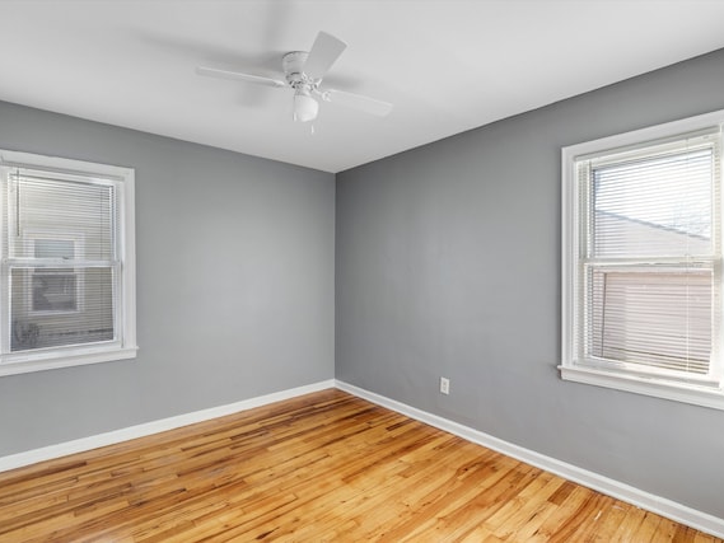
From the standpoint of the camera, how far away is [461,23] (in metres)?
1.80

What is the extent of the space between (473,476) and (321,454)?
110cm

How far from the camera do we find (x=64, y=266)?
2.95 metres

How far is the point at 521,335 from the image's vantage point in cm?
281

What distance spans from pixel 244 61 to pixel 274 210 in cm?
196

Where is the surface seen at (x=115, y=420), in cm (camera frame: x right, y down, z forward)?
(-194, 117, 314)

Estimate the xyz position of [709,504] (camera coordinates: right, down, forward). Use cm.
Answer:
(181, 122, 199)

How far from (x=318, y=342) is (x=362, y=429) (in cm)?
129

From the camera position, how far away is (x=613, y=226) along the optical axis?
2.37 metres

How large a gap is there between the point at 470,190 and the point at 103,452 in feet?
11.3

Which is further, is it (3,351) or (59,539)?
(3,351)

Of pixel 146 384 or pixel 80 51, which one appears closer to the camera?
pixel 80 51

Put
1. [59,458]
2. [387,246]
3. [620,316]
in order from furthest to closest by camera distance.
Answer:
[387,246]
[59,458]
[620,316]

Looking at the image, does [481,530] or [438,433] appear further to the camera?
[438,433]

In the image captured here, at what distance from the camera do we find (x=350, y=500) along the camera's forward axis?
236cm

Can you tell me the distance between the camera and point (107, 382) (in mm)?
3115

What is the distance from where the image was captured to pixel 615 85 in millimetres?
2331

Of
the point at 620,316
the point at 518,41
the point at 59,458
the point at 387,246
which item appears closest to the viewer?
the point at 518,41

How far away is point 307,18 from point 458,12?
0.68m

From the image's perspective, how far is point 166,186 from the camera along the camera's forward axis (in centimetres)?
339

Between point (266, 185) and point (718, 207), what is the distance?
3494mm

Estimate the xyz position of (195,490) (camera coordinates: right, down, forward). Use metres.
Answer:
(-1.04, 1.37, 2.49)

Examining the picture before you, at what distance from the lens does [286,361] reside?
416cm
